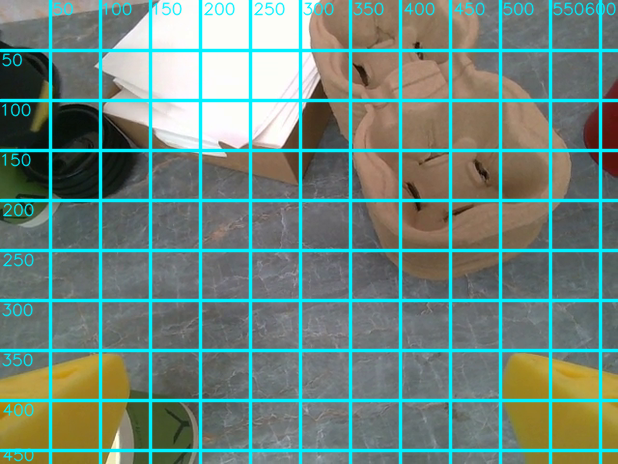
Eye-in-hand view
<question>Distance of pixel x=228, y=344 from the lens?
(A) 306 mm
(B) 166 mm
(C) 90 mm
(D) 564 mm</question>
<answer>A</answer>
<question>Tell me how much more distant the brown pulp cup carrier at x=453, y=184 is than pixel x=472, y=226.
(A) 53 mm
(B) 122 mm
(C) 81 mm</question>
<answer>A</answer>
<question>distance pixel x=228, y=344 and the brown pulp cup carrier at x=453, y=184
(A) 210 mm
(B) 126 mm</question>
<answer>A</answer>
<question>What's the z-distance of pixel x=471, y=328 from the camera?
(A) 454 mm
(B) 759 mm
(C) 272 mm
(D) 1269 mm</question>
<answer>C</answer>
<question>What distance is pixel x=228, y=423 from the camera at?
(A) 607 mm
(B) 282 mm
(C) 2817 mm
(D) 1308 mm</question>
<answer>B</answer>
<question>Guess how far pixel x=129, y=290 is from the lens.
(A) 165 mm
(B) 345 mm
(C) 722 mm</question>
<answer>B</answer>
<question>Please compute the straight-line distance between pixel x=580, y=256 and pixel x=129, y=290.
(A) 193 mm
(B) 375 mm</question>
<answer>B</answer>
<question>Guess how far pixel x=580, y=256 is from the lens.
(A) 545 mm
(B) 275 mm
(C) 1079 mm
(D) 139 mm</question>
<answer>B</answer>
